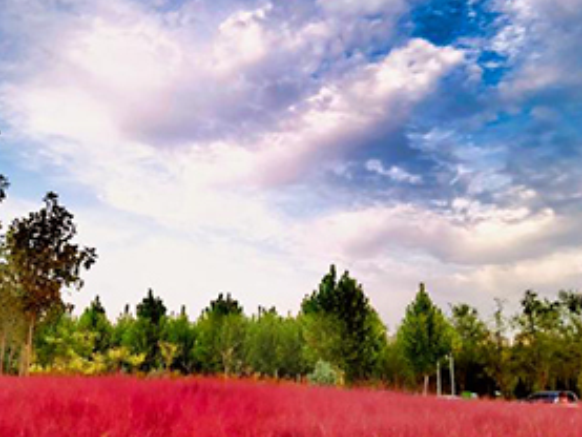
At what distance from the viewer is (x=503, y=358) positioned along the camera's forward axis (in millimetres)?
47041

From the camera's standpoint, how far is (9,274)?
22.9m

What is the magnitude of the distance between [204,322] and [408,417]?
5482 cm

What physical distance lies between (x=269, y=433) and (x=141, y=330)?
46.7 meters

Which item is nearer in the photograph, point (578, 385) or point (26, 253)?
point (26, 253)

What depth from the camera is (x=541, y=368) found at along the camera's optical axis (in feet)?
153

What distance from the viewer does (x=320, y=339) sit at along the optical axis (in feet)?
113

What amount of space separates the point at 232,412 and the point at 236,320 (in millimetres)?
52168

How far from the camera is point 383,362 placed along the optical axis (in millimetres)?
46716

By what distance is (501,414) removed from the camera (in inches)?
305

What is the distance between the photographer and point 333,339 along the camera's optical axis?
3243 cm

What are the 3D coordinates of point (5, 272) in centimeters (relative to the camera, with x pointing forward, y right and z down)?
(2282, -1159, 218)

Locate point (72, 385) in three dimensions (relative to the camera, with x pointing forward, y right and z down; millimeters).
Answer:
(7140, -2718, 2064)

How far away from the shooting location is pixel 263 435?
458 cm

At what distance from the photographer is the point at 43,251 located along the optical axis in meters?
22.9

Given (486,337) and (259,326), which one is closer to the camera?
(486,337)

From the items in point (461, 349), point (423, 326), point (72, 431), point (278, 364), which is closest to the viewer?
point (72, 431)

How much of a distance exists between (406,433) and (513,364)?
150 ft

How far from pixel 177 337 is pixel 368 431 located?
51.0 m

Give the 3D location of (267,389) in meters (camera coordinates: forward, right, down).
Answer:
(8.66, -0.38, 2.45)

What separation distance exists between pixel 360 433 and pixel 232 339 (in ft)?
167

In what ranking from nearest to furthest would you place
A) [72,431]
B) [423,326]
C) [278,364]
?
[72,431]
[423,326]
[278,364]

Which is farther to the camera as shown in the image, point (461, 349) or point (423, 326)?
point (461, 349)
